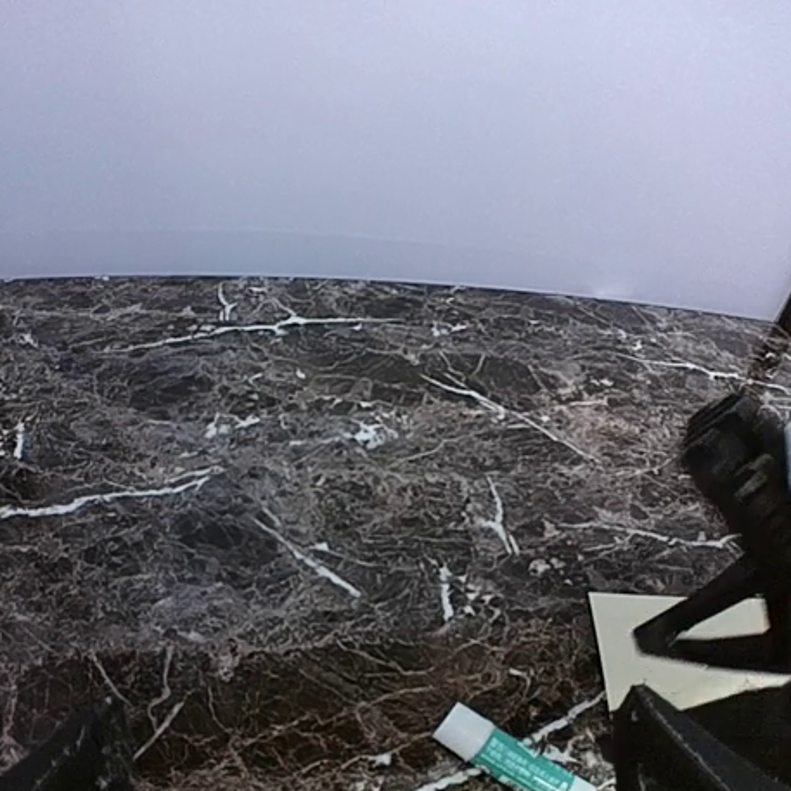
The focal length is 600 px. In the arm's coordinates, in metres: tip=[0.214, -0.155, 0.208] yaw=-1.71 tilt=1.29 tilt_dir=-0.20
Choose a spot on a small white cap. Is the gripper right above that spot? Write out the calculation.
Small white cap: pixel (466, 731)
Spot straight below the gripper: below the picture
Offset right in the picture ≈ 0.079 m
Offset up in the picture ≈ 0.066 m
Picture right, in the arm's axes = (cos(yaw), sin(yaw)) = (cos(-1.71), sin(-1.71)) = (-0.139, -0.990)
Picture up, in the arm's axes = (-sin(yaw), cos(yaw)) = (0.990, -0.139)
Move = offset right × picture right + offset up × picture up = 0.079 × (-0.139, -0.990) + 0.066 × (0.990, -0.139) = (0.054, -0.087) m
Goal = tip + move = (0.214, -0.155) + (0.054, -0.087) = (0.268, -0.242) m
Distance to move = √(0.054² + (-0.087)²) = 0.102 m
Lined up (within 0.02 m)? 0.102 ≥ 0.02, so no
